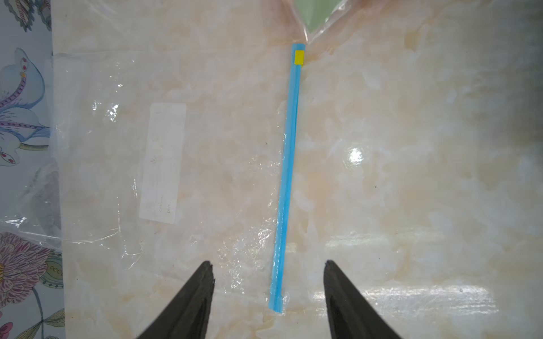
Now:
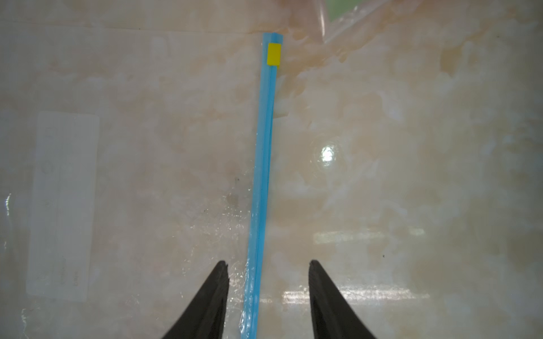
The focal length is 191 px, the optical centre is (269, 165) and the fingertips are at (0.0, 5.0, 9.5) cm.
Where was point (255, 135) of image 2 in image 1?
[280, 112]
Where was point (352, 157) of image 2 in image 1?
[345, 118]
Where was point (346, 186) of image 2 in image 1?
[342, 138]
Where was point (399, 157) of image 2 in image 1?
[380, 114]
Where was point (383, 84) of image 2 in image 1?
[363, 64]
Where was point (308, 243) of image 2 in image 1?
[318, 181]
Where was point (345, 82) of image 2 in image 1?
[335, 68]
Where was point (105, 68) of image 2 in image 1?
[180, 81]
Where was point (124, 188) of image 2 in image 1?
[195, 155]
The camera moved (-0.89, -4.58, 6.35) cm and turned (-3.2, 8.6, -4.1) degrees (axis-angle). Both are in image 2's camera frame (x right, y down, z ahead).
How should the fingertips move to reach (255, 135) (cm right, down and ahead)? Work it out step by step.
Same point in image 1: (280, 112)
Lens distortion: small, but non-square pixels can throw off triangulation
Depth ≈ 14.0 cm
Right of the camera = (x − centre x) × depth ÷ focal length = (255 − 269) × 14.0 ÷ 191 = -1.0 cm
Down from the camera = (y − centre y) × depth ÷ focal length = (135 − 165) × 14.0 ÷ 191 = -2.2 cm
From the fingertips = (right, down, depth) − fingertips = (-1.0, -2.2, 14.0) − (0.0, 5.0, 9.5) = (-1.0, -7.2, 4.5) cm
Is that point where the fingertips would close? no
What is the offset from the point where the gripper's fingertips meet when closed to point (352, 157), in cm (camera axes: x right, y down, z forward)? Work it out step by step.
Same point in image 1: (345, 118)
Lens distortion: small, but non-square pixels can throw off triangulation
Depth ≈ 13.7 cm
Right of the camera = (x − centre x) × depth ÷ focal length = (352 − 269) × 13.7 ÷ 191 = 6.0 cm
Down from the camera = (y − centre y) × depth ÷ focal length = (157 − 165) × 13.7 ÷ 191 = -0.6 cm
From the fingertips = (right, down, depth) − fingertips = (6.0, -0.6, 13.7) − (0.0, 5.0, 9.5) = (6.0, -5.6, 4.2) cm
Is that point where the fingertips would close? no
